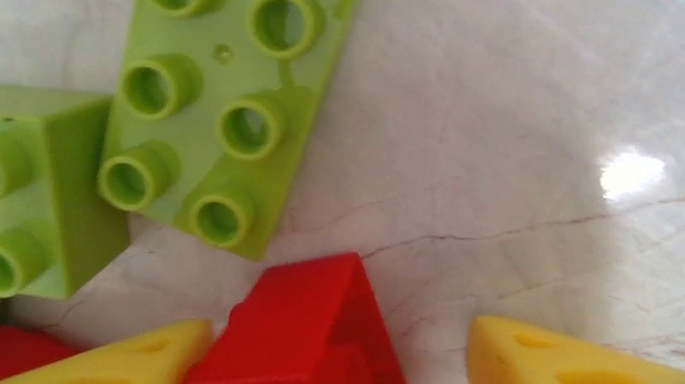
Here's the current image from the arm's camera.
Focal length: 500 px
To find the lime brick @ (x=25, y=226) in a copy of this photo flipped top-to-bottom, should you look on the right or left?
left
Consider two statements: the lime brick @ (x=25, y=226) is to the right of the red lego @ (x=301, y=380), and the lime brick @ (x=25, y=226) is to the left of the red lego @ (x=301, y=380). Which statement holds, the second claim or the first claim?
the second claim
